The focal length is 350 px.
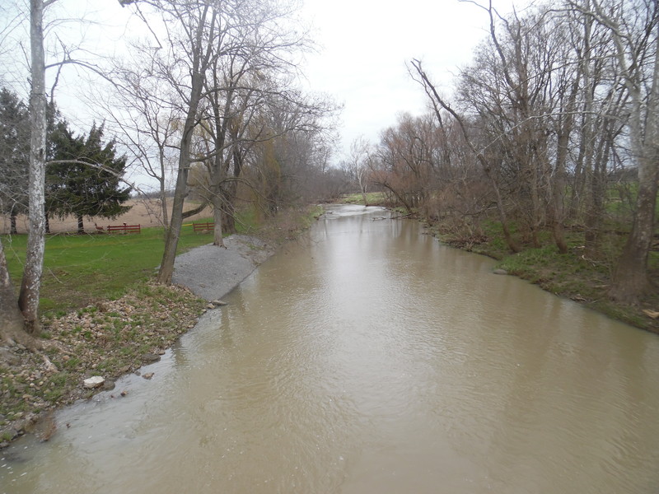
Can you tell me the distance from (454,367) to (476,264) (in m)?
10.7

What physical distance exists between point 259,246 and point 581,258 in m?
15.7

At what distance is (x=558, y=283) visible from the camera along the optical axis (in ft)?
41.2

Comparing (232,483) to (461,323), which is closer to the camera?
(232,483)

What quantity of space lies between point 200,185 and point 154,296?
12.3 feet

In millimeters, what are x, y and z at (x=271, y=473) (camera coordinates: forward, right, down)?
(4801, -788, 3068)

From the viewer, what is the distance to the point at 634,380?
687 centimetres

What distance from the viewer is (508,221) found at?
2112cm

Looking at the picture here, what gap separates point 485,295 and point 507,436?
742 cm

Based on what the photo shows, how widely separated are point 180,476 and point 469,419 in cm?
444

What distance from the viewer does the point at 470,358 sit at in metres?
7.83

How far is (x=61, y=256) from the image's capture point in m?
14.6

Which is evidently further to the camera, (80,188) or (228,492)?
(80,188)

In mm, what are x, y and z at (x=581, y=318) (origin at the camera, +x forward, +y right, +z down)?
(9961, 7085, 2006)

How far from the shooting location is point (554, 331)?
30.2 ft

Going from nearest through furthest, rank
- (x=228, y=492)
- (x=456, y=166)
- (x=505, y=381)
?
(x=228, y=492)
(x=505, y=381)
(x=456, y=166)

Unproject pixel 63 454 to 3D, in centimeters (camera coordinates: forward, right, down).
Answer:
(516, -388, 302)

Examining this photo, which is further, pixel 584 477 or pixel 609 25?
pixel 609 25

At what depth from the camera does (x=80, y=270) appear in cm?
1230

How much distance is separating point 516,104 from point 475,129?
10.1 metres

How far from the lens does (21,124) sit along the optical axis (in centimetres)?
843

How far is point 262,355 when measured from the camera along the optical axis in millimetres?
8219

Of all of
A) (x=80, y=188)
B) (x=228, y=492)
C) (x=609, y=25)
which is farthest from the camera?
(x=80, y=188)
